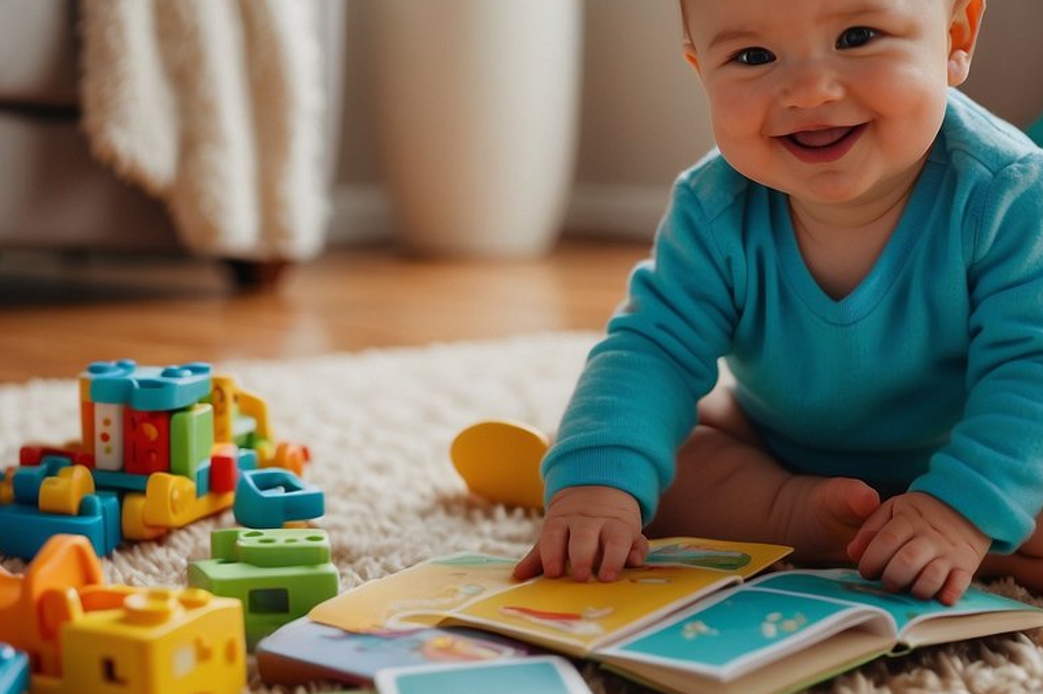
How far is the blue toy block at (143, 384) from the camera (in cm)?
78.1
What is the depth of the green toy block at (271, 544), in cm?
65.9
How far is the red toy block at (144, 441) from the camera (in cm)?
79.1
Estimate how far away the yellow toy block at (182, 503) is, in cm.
76.7
